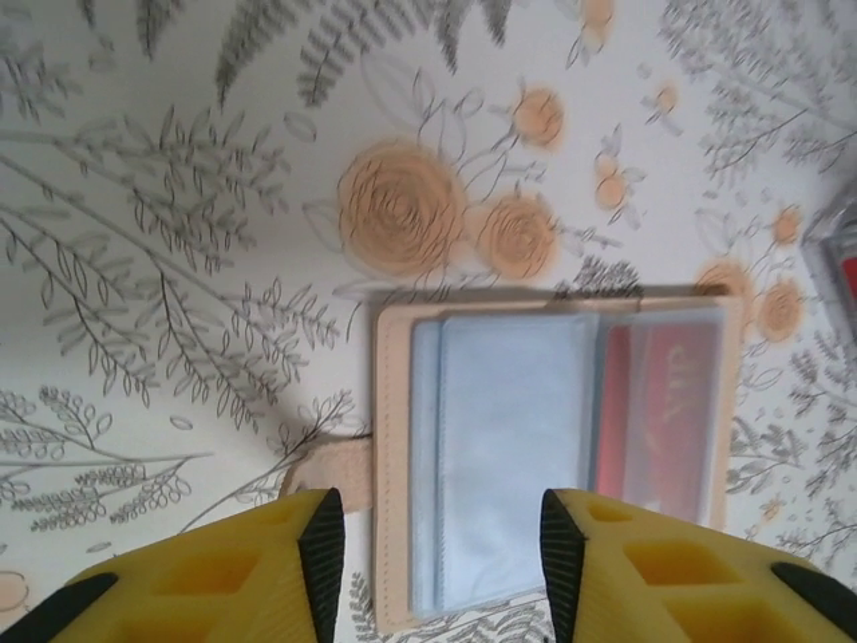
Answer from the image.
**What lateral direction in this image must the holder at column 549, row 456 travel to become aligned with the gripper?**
Left.

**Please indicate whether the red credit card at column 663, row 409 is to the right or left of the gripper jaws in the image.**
Right.

